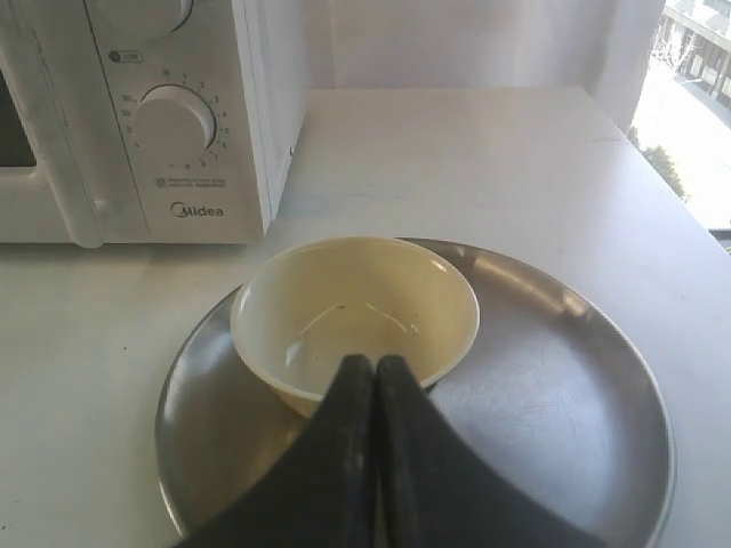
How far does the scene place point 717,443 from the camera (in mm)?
289

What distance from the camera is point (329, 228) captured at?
0.45m

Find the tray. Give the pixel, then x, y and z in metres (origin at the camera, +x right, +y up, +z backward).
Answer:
(548, 410), at (0.097, -0.084, -0.298)

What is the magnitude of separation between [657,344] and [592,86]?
0.51 m

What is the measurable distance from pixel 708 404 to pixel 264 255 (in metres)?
0.30

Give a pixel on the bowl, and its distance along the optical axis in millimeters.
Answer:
(353,314), 347 millimeters

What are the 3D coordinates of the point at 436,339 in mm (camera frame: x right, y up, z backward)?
(41, -49, -314)

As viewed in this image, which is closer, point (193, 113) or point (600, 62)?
point (193, 113)

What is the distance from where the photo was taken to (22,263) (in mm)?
409

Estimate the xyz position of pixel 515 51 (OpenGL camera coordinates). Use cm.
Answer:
(19.4, 25.6, -72.7)

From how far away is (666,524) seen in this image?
25.1cm

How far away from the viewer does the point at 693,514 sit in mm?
257

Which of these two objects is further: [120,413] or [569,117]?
[569,117]

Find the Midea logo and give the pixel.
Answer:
(195, 210)

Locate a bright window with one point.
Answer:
(697, 102)

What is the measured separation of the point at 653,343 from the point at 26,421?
0.36 m

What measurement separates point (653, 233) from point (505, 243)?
0.12 m

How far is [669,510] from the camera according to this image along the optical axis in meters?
0.25

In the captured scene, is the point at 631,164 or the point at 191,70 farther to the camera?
the point at 631,164

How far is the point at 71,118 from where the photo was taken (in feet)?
1.13

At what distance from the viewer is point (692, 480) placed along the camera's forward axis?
271mm
